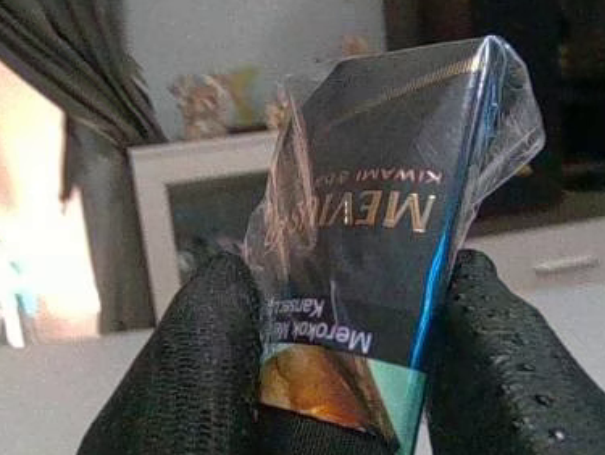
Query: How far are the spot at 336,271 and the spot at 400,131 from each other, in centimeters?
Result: About 2.2 cm
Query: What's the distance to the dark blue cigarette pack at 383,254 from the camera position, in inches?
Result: About 3.4 in
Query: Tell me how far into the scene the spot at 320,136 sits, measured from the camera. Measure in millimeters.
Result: About 104 mm
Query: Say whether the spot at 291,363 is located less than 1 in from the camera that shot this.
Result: No
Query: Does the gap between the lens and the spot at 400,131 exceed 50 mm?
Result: Yes
